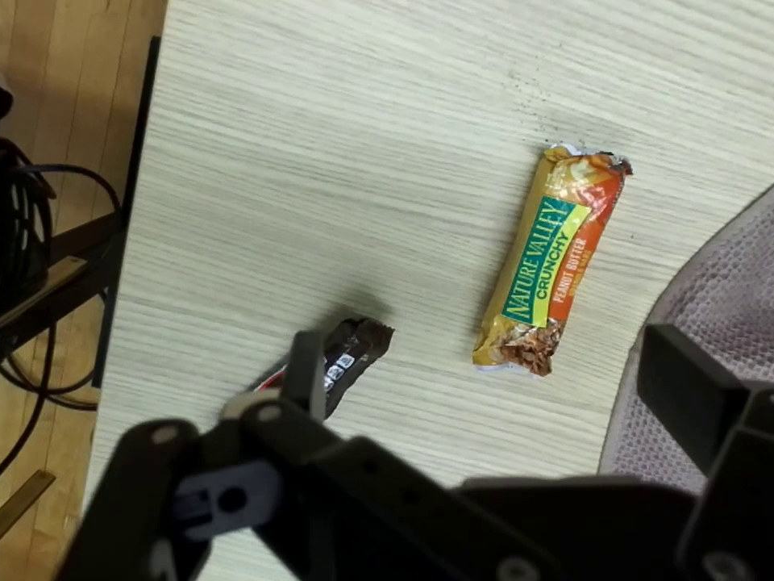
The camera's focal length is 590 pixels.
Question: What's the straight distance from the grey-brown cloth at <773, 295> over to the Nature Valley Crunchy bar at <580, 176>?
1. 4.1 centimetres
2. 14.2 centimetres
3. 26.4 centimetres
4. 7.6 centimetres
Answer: 2

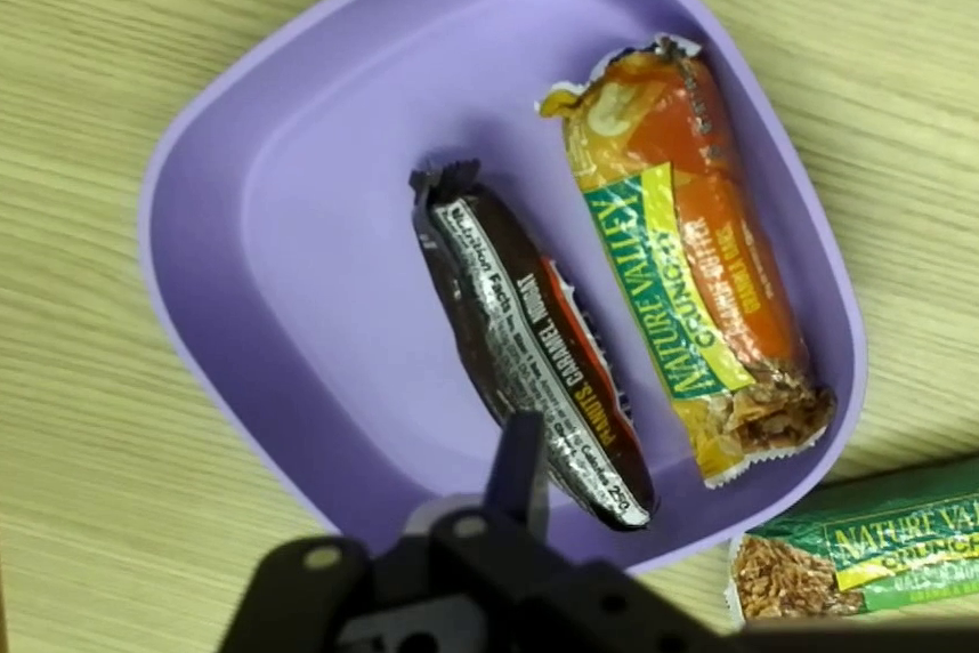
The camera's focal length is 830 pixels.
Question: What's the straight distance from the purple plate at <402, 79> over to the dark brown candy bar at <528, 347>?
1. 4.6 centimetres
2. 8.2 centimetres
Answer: 2

